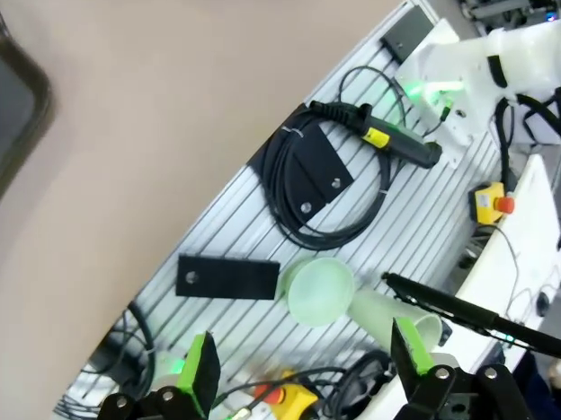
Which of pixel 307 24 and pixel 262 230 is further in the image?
pixel 262 230

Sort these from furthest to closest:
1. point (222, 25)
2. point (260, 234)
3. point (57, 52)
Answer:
point (260, 234), point (222, 25), point (57, 52)

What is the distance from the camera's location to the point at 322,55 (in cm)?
34.2

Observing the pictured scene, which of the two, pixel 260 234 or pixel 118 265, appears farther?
pixel 260 234

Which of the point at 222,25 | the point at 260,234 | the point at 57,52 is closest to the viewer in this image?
the point at 57,52

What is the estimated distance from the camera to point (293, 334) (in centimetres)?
50.7

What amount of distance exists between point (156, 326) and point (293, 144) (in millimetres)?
319

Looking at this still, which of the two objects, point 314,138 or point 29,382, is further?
point 314,138

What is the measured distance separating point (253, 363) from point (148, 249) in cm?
30.3

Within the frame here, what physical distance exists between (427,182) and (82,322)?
0.59 meters

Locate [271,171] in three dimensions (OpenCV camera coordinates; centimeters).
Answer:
(-1.2, -5.3, 44.9)

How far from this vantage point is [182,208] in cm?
29.1

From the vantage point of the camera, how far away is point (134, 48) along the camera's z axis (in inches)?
9.71

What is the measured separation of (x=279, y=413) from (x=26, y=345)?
39.1 cm

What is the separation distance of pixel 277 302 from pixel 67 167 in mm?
354

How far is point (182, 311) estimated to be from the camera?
0.43 m

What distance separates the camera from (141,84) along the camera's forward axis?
0.840 ft

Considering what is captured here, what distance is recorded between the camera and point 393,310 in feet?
1.43

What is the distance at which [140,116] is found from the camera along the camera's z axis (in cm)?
26.1

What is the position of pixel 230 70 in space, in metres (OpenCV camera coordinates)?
(-0.048, -0.136, 0.295)

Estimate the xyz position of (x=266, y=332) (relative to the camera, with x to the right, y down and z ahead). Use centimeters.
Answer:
(-2.1, 19.2, 48.5)

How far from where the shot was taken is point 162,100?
0.27 metres

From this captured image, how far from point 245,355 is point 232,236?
197 millimetres
